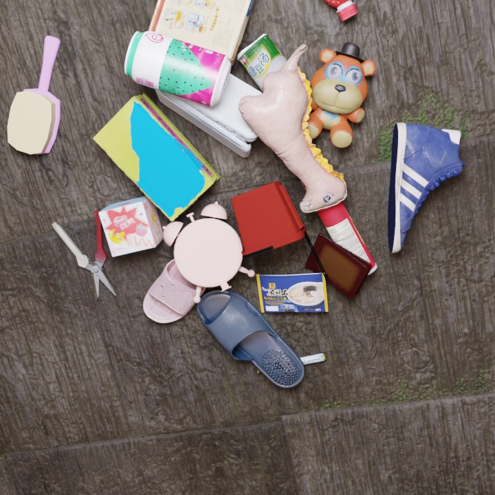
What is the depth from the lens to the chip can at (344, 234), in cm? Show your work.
Opposite edges: (333, 205), (370, 274)
True size across the line of sight ≈ 14.6 cm
Apparent size = √((370 - 333)² + (274 - 205)²) = 78 px
Focal length ≈ 630 px
Distance = focal length × true size / apparent size = 630 × 14.6 / 78 = 117.9 cm
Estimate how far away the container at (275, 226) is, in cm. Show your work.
Opposite edges: (231, 198), (319, 262)
True size across the line of sight ≈ 20.1 cm
Apparent size = √((319 - 231)² + (262 - 198)²) = 109 px
Distance = focal length × true size / apparent size = 630 × 20.1 / 109 = 116.2 cm
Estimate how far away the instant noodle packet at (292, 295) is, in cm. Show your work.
Opposite edges: (257, 293), (326, 291)
True size across the line of sight ≈ 13.7 cm
Apparent size = √((326 - 257)² + (293 - 291)²) = 69 px
Distance = focal length × true size / apparent size = 630 × 13.7 / 69 = 125.1 cm
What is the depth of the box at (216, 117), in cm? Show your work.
Opposite edges: (157, 91), (250, 152)
True size across the line of sight ≈ 20.2 cm
Apparent size = √((250 - 157)² + (152 - 91)²) = 111 px
Distance = focal length × true size / apparent size = 630 × 20.2 / 111 = 114.6 cm
